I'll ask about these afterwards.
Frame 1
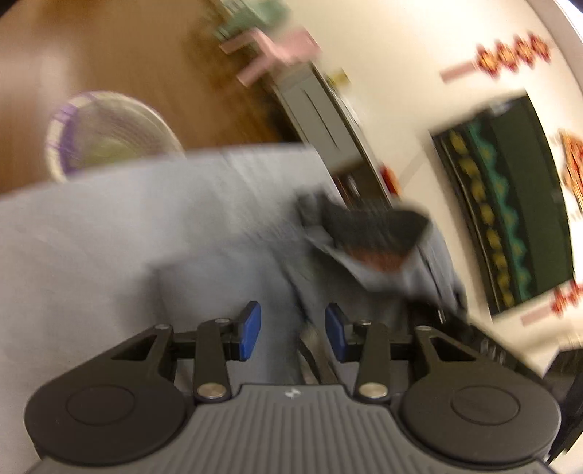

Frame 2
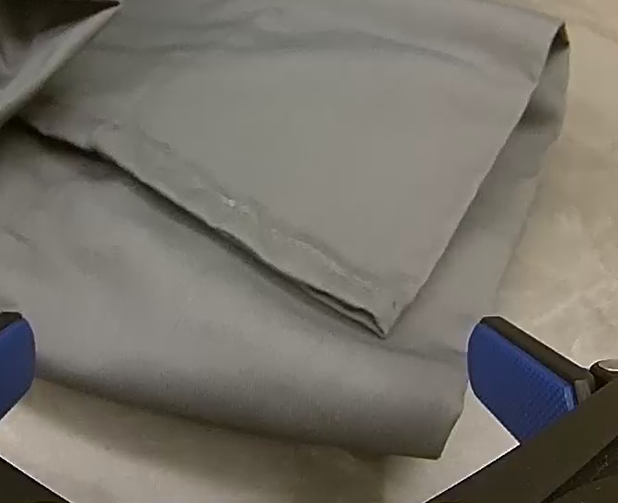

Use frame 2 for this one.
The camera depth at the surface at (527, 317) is 0.8 ft.
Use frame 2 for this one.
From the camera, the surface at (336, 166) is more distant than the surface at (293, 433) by 0.2 ft.
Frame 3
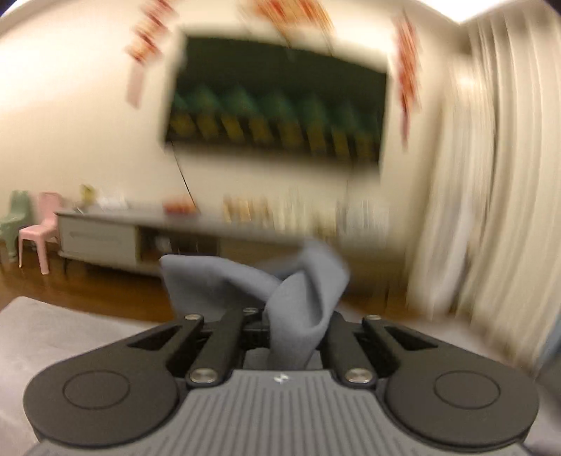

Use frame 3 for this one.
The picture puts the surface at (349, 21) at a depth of 4.3 ft.
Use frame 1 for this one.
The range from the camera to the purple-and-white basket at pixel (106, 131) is 1.3 ft.
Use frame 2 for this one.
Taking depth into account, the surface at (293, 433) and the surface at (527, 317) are 0.3 ft apart.
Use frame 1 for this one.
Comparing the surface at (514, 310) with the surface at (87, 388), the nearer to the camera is the surface at (87, 388).
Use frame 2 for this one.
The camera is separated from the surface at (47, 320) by 0.6 ft.
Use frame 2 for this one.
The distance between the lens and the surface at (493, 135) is 0.8 ft.
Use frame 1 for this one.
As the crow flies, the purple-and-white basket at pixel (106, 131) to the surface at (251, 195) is 1.2 ft.
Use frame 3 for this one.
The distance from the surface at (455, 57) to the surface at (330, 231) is 6.1 ft.
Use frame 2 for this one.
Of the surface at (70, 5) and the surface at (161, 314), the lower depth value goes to the surface at (161, 314).
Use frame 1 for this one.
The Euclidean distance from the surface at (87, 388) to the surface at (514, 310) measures 7.4 ft.
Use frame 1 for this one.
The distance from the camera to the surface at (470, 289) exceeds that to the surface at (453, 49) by 1.6 ft.
